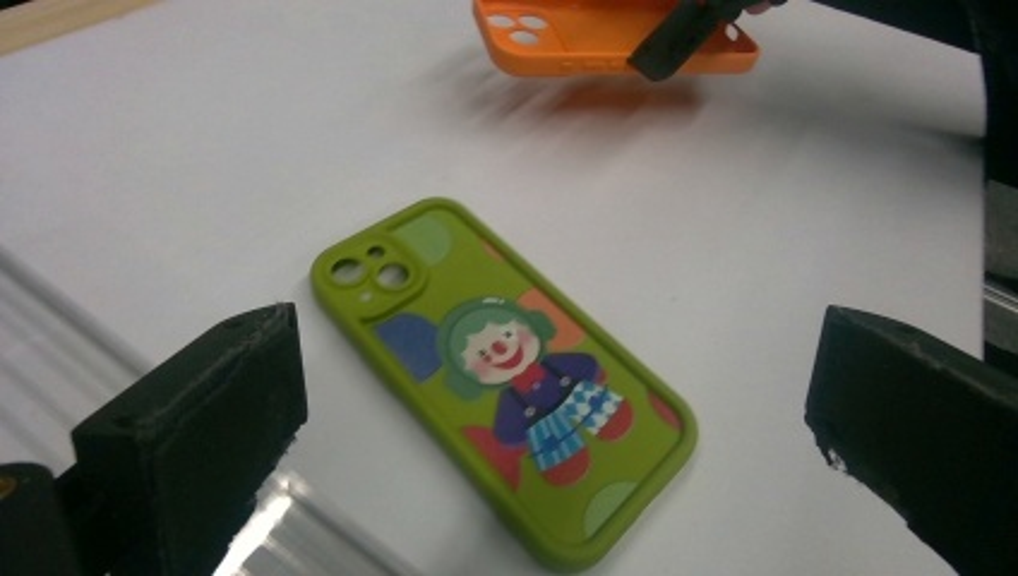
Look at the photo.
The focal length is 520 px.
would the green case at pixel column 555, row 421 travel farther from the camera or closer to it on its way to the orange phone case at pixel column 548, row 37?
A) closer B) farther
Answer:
B) farther
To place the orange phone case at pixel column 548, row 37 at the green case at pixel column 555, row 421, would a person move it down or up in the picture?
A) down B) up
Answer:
A) down
